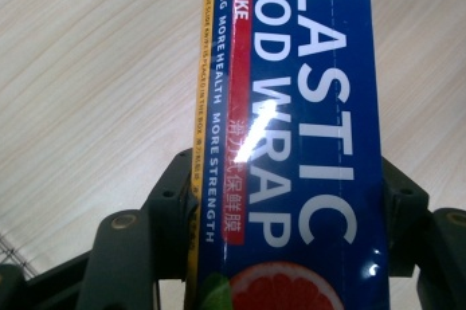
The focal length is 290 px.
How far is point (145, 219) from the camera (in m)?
0.07
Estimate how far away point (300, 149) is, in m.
0.08
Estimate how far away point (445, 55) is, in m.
0.24
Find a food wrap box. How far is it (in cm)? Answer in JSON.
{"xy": [289, 251], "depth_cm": 7.0}
